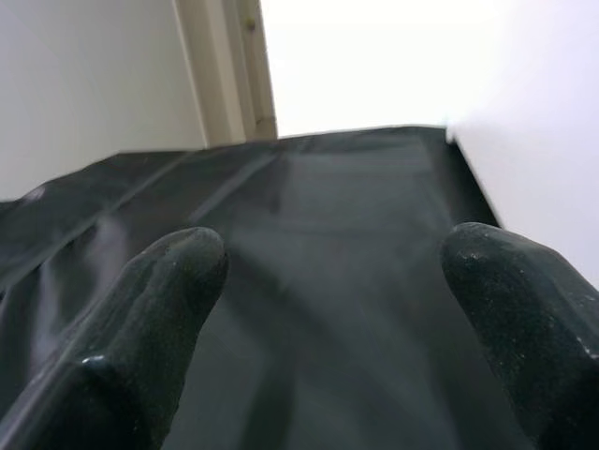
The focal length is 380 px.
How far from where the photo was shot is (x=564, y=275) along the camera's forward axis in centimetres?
6.6

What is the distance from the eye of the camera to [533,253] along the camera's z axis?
0.072m

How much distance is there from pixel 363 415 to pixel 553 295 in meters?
0.138

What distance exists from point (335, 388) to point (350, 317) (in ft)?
0.175

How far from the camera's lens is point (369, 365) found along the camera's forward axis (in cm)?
20.2

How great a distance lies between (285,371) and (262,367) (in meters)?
0.014

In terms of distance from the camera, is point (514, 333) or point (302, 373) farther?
point (302, 373)

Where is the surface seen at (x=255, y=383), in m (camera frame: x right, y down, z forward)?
(-0.025, 0.084, 0.199)

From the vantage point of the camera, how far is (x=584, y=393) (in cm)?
5.6

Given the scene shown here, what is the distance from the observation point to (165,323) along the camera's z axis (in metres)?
0.066

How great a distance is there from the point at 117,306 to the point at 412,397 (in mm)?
157

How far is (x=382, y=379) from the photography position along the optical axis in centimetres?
19.2

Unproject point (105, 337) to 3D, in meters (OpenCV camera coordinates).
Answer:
(-0.031, 0.018, 0.058)

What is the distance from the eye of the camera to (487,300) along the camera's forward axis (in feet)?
0.258

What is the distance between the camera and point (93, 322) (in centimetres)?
6.1

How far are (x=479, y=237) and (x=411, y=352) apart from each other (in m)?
0.135

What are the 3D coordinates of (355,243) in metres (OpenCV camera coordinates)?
(0.042, 0.015, 0.309)

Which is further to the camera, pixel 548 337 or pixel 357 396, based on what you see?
pixel 357 396

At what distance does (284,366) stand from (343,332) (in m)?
0.042

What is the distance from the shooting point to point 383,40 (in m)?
0.522

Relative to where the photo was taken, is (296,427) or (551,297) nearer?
(551,297)
